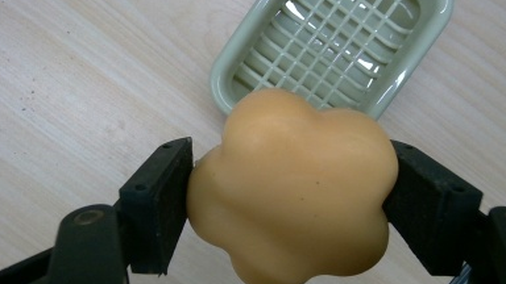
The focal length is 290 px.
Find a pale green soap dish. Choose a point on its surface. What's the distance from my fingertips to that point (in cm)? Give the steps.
Where the fingertips would meet: pixel (280, 155), depth: about 11.2 cm
Pale green soap dish: pixel (332, 38), depth: about 16.9 cm
Ahead = object depth - fingertip depth = 16.9 - 11.2 = 5.7 cm
Right of the fingertips: about 3.6 cm
Down from the fingertips: about -6.6 cm
Straight-line distance = sqrt(ahead^2 + right^2 + down^2) = sqrt(5.7^2 + 3.6^2 + (-6.6)^2) = 9.4 cm
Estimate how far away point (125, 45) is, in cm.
17.9
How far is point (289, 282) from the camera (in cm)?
8.2
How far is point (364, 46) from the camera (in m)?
0.169
